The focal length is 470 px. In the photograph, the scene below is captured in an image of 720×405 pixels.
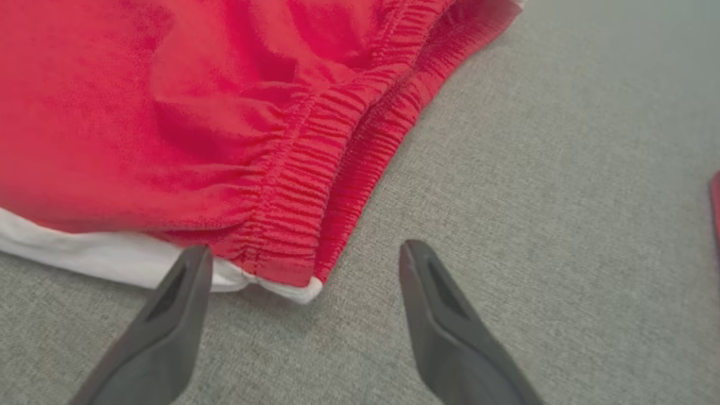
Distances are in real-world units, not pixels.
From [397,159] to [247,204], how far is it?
0.249ft

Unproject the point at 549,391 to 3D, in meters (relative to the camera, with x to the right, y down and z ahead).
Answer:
(0.059, 0.060, 0.153)

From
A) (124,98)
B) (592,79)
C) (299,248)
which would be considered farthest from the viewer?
(592,79)

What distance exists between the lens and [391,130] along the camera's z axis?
18.5cm

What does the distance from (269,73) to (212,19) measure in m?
0.039

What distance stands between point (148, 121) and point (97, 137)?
19mm

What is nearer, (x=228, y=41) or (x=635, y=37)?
(x=228, y=41)

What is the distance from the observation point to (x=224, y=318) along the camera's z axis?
14.7 cm

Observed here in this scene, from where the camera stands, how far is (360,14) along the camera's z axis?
196 mm

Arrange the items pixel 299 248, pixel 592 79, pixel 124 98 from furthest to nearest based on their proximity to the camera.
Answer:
1. pixel 592 79
2. pixel 124 98
3. pixel 299 248

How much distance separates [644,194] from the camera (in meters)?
0.204

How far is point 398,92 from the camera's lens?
0.188 meters

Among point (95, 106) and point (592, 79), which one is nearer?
point (95, 106)

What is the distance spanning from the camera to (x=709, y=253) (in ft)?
0.632

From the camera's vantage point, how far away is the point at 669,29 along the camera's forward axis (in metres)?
0.290

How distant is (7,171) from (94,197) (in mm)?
35

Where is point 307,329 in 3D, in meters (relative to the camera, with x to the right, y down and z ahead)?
(-0.017, 0.042, 0.150)

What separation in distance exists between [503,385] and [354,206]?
100 millimetres

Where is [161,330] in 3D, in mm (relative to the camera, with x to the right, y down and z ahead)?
(-36, 23, 78)

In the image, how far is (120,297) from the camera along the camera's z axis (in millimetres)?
148

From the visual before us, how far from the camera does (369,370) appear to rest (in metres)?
0.147

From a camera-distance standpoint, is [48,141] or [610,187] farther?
[610,187]

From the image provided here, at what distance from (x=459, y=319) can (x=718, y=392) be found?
13.1 centimetres
